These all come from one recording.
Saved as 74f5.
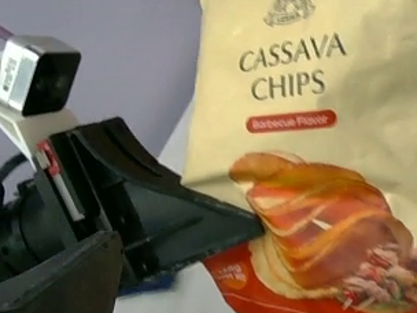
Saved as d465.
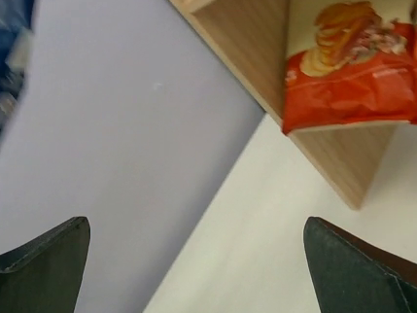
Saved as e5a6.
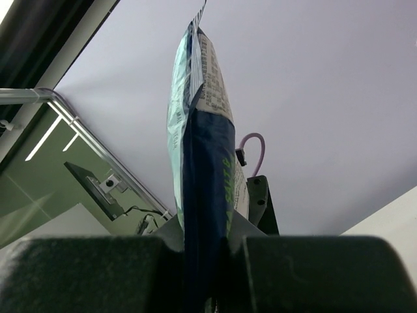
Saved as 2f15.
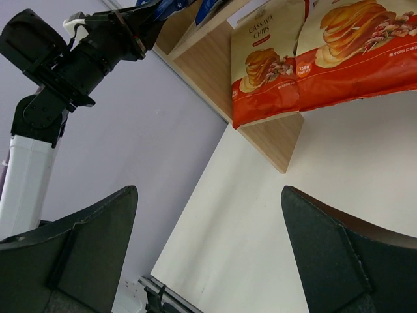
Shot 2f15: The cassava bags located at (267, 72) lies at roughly 19.6 inches from the camera.
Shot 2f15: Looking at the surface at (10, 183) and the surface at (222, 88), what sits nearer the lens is the surface at (10, 183).
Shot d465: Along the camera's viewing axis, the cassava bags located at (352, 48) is 17.2 inches out.
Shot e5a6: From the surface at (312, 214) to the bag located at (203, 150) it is 30.3 inches.
